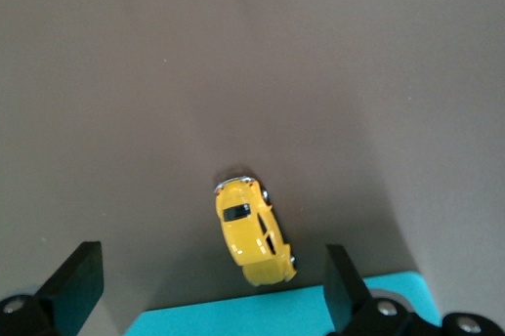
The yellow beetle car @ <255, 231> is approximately 1.9 inches in width.
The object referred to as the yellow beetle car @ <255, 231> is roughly 4.1 inches long.
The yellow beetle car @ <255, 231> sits 12.5 inches from the camera.
